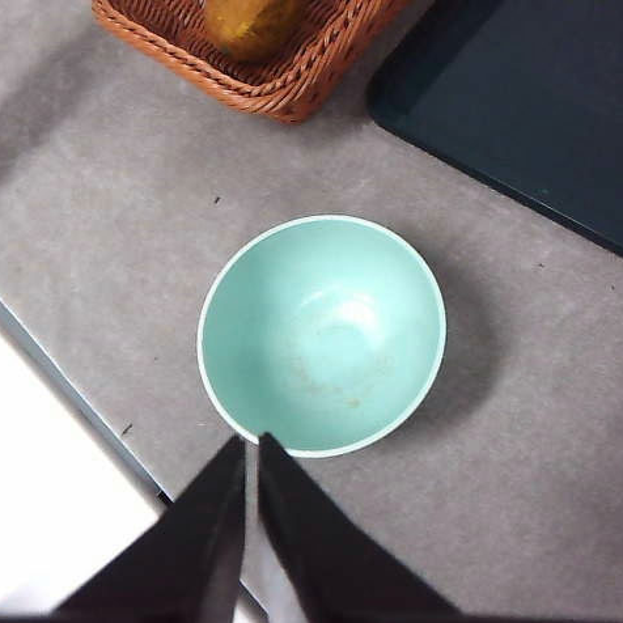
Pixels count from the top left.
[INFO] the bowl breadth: 4.7 inches
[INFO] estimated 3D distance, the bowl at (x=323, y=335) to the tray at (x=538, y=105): 7.0 inches
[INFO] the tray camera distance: 13.2 inches
